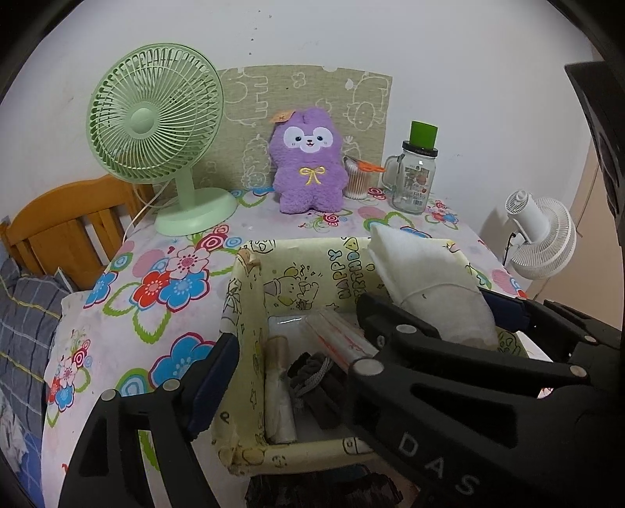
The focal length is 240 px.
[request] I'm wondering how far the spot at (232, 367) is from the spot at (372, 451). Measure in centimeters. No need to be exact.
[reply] About 7 cm.
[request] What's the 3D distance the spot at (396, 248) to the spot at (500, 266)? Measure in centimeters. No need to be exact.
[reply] About 37 cm.
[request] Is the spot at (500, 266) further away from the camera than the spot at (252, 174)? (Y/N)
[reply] N.
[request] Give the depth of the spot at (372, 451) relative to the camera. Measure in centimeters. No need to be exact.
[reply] About 8 cm.
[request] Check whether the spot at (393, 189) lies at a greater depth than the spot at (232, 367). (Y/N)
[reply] Y.
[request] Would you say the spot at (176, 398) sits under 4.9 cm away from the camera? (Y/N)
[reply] N.
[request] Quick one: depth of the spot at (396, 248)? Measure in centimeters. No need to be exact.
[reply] About 12 cm.
